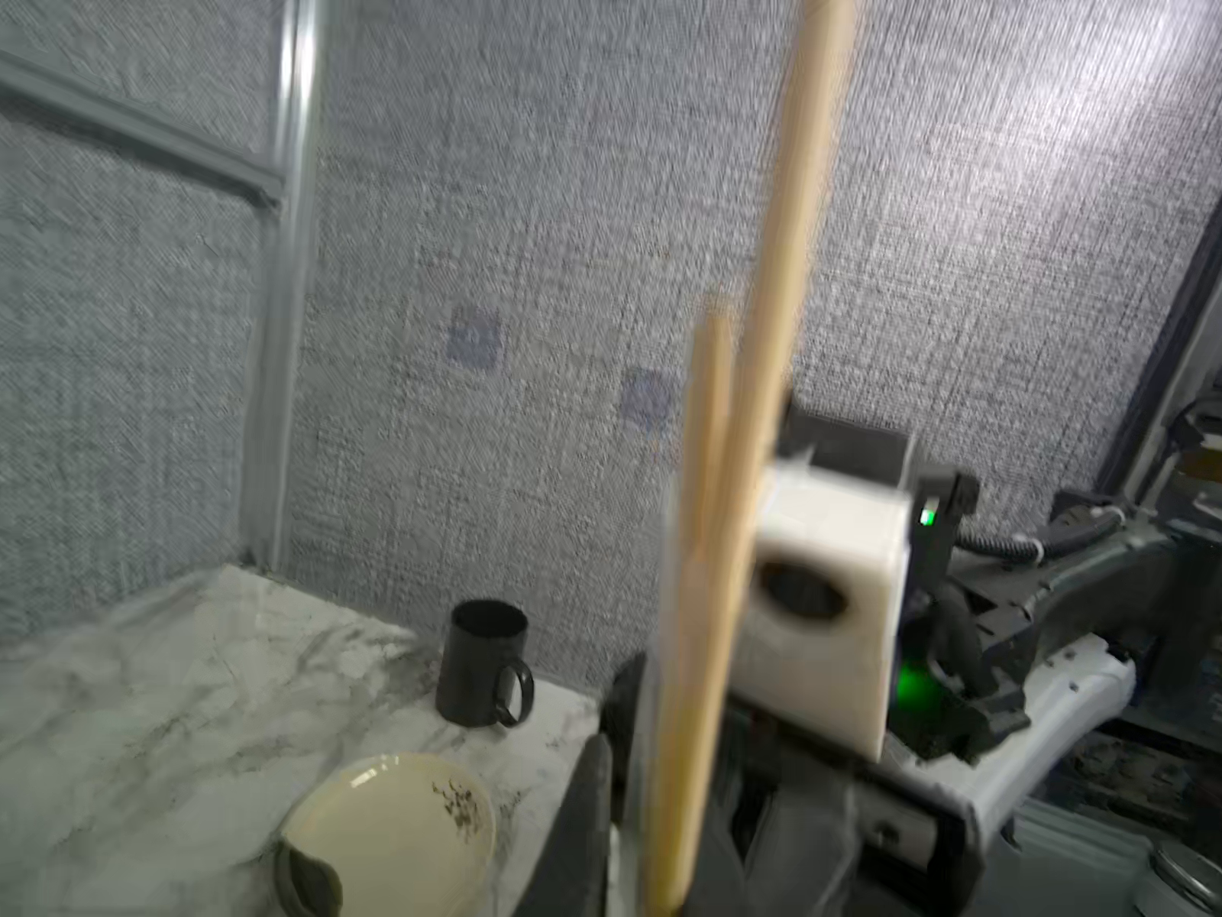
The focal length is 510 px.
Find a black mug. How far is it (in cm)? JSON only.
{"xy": [484, 666], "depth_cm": 50.3}
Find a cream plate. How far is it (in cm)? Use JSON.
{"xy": [398, 823], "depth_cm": 39.2}
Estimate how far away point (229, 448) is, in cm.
66.4
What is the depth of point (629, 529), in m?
0.653
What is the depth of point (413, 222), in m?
0.637
